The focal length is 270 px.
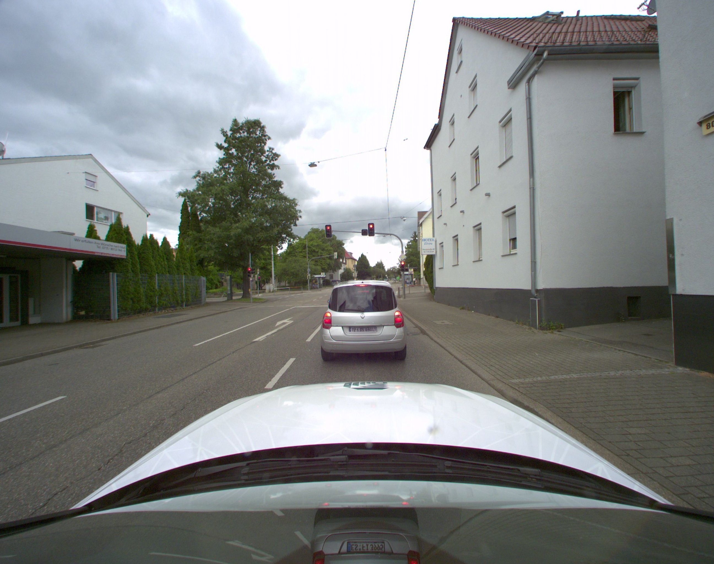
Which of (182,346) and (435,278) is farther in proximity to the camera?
(435,278)

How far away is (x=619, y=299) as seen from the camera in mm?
6966

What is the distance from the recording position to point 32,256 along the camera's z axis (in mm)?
11053

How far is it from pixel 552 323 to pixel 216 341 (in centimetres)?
895

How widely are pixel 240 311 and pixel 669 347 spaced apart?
56.0ft

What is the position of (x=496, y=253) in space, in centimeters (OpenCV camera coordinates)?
(462, -92, 916)

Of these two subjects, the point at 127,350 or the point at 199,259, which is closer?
the point at 127,350

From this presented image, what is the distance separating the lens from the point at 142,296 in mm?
13618

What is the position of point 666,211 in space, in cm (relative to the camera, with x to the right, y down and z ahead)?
(460, -103, 404)

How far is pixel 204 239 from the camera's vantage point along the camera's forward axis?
73.8ft

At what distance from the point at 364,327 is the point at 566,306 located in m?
5.69

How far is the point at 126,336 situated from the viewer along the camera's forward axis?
358 inches

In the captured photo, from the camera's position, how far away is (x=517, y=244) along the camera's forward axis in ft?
26.2

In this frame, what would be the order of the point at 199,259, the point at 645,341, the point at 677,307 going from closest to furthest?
the point at 677,307, the point at 645,341, the point at 199,259

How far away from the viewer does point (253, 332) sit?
8.52 metres

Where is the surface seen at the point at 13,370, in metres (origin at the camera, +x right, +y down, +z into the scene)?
(-7.13, 1.83, 5.47)

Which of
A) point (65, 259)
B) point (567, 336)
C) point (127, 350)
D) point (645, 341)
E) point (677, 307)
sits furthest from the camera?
point (65, 259)

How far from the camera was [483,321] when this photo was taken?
28.0 feet

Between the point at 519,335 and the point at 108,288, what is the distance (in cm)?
1651

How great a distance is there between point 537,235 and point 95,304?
1759 centimetres

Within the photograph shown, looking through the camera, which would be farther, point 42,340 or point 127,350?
point 42,340

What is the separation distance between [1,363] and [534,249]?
1295 cm

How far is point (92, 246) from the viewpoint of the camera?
10572mm
